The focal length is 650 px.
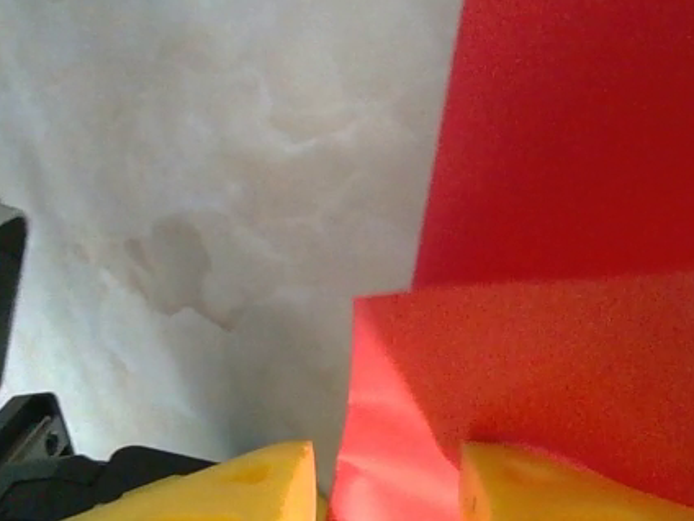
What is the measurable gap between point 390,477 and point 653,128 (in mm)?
66

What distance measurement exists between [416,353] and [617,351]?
0.088 ft

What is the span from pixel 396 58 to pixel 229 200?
56mm

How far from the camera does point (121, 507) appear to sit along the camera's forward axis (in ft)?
0.24

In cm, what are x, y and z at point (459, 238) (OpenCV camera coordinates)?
(1.6, -0.3, 8.9)

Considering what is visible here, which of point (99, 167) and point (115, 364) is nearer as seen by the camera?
point (99, 167)

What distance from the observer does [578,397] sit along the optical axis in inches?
3.13

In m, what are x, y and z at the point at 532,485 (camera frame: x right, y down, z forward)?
(0.022, 0.026, 0.076)

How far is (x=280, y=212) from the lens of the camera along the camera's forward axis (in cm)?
12.9

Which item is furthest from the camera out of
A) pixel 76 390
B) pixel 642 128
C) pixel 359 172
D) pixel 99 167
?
pixel 76 390

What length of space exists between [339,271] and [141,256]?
0.08m

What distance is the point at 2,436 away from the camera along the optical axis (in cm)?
15.2

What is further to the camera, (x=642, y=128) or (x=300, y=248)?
(x=300, y=248)

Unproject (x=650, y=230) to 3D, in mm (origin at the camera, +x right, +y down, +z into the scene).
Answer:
(34, -3, 70)

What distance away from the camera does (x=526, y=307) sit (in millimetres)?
80

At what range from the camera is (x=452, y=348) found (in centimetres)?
8.7

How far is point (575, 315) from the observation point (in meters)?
0.08

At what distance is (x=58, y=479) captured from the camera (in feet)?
0.44

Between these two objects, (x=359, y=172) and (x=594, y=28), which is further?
(x=359, y=172)

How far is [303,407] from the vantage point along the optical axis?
0.465 ft

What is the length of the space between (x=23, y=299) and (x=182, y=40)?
15.7 centimetres

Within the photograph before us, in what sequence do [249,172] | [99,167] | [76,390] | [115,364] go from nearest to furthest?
1. [249,172]
2. [99,167]
3. [115,364]
4. [76,390]
